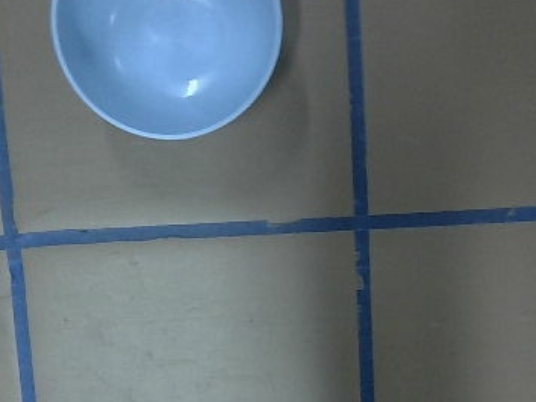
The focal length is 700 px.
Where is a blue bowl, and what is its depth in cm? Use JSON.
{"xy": [167, 15], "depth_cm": 45.2}
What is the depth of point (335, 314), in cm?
49.3
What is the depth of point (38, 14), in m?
0.464
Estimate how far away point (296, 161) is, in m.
0.478
